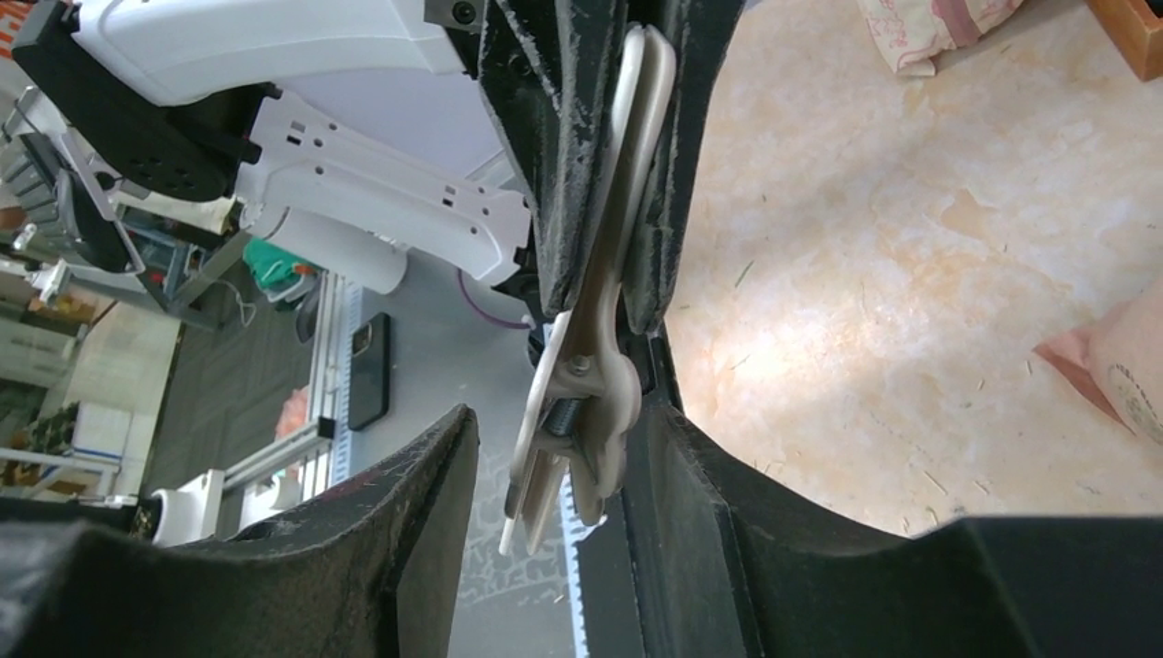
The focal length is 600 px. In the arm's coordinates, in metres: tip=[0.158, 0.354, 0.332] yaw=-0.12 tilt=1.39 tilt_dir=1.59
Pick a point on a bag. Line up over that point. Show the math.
Bag: at (1114, 373)
Spot straight below the gripper: (864, 548)
Gap right in the picture ≈ 0.143 m
Gap up in the picture ≈ 0.062 m
Picture right, in the arm's axes = (cos(yaw), sin(yaw)) = (cos(-0.12), sin(-0.12)) = (0.993, -0.120)
Picture up, in the arm's axes = (-sin(yaw), cos(yaw)) = (0.120, 0.993)
Move = gap right · picture right + gap up · picture up = 0.143 · (0.993, -0.120) + 0.062 · (0.120, 0.993) = (0.149, 0.044) m
Goal = tip + move = (0.158, 0.354) + (0.149, 0.044) = (0.307, 0.398) m
Distance to move = √(0.149² + 0.044²) = 0.155 m
Already lined up (within 0.02 m)? 0.155 ≥ 0.02, so no
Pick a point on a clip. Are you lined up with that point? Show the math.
Clip: at (587, 399)
Spot straight below the gripper: (864, 548)
Gap right in the picture ≈ 0.020 m (measured parallel to the ground, though from here the point appears left of the landing spot)
Gap up in the picture ≈ -0.006 m (measured parallel to the ground, though from here the point appears above the landing spot)
Picture right, in the arm's axes = (cos(yaw), sin(yaw)) = (cos(-0.12), sin(-0.12)) = (0.993, -0.120)
Picture up, in the arm's axes = (-sin(yaw), cos(yaw)) = (0.120, 0.993)
Move = gap right · picture right + gap up · picture up = 0.020 · (0.993, -0.120) + (-0.006) · (0.120, 0.993) = (0.019, -0.008) m
Goal = tip + move = (0.158, 0.354) + (0.019, -0.008) = (0.177, 0.346) m
Distance to move = √(0.019² + (-0.008)²) = 0.021 m
Lined up (within 0.02 m)? 0.021 ≥ 0.02, so no
